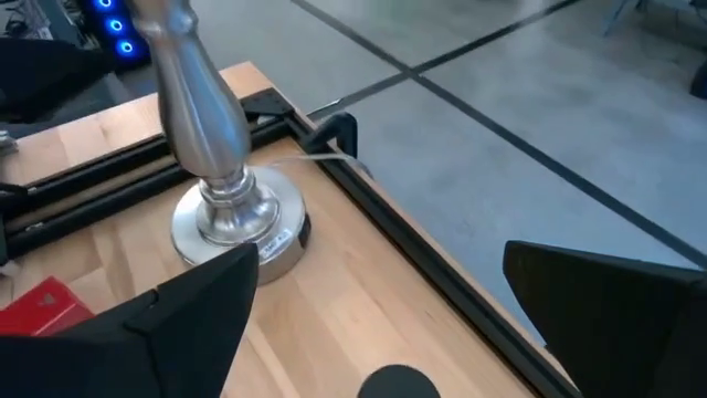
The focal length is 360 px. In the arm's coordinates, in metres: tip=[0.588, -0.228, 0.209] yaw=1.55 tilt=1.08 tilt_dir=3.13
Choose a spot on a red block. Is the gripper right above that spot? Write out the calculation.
Red block: at (48, 310)
Going straight down, the gripper lands at: (373, 371)
Offset right in the image ≈ -0.259 m
Offset up in the image ≈ 0.064 m
Image right, in the arm's axes = (cos(yaw), sin(yaw)) = (cos(1.55), sin(1.55)) = (0.021, 1.000)
Image up, in the arm's axes = (-sin(yaw), cos(yaw)) = (-1.000, 0.021)
Move = offset right × image right + offset up × image up = -0.259 × (0.021, 1.000) + 0.064 × (-1.000, 0.021) = (-0.069, -0.258) m
Goal = tip + move = (0.588, -0.228) + (-0.069, -0.258) = (0.519, -0.486) m
Length of the move = √((-0.069)² + (-0.258)²) = 0.267 m
Lined up (within 0.02 m)? 0.267 ≥ 0.02, so no
